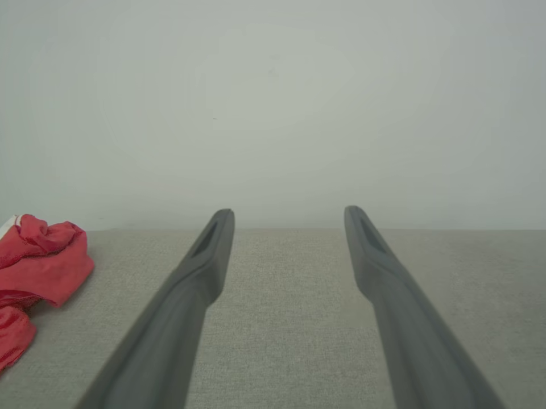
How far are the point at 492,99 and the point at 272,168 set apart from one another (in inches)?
19.57

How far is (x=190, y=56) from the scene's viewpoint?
51.4cm

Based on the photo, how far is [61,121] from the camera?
56.8 cm

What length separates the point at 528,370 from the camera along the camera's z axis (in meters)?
0.231

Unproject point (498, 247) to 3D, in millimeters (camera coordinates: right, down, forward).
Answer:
(366, 71, 414)

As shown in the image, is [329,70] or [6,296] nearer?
[6,296]

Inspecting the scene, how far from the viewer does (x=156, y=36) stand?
1.641 ft

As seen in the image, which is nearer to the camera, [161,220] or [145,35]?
[145,35]

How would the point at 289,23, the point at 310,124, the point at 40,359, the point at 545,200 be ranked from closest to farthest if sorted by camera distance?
1. the point at 40,359
2. the point at 289,23
3. the point at 310,124
4. the point at 545,200

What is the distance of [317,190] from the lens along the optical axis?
63.0 centimetres

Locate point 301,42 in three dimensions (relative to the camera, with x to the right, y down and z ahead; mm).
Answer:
(51, -298, 501)

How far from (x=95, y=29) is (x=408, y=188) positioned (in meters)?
0.694

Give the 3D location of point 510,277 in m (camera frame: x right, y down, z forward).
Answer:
(0.323, 0.101, 0.344)

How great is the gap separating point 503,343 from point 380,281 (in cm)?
30.4

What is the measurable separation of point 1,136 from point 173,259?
0.488 m

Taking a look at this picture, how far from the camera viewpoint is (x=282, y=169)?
60.9cm

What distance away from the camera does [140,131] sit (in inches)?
22.68

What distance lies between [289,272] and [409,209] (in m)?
0.432

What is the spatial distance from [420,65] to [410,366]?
2.005 feet

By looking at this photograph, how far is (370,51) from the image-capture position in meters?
0.503

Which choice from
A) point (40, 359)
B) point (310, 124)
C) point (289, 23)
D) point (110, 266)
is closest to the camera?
point (40, 359)

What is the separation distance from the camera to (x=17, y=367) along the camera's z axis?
261 mm

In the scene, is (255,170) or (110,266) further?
(255,170)
